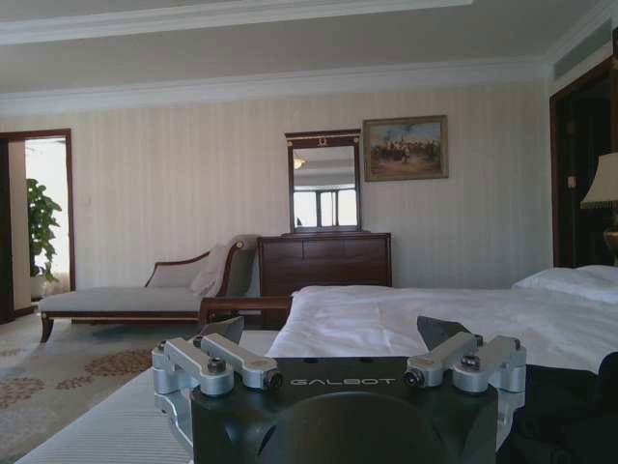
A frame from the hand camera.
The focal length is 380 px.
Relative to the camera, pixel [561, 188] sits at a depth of 11.1 feet.
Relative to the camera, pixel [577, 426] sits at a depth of 1.4 feet.
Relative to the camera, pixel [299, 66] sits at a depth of 11.7 feet.
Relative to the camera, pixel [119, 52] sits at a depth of 10.4 feet.
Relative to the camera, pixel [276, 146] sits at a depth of 12.4 feet.
